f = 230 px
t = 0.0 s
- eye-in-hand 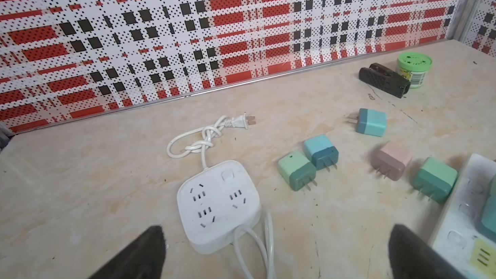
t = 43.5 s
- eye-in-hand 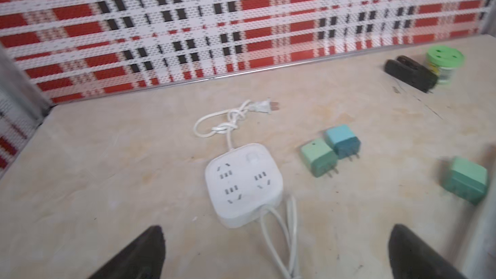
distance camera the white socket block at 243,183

approx. 31.4 cm

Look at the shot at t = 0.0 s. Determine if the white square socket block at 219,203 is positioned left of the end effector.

yes

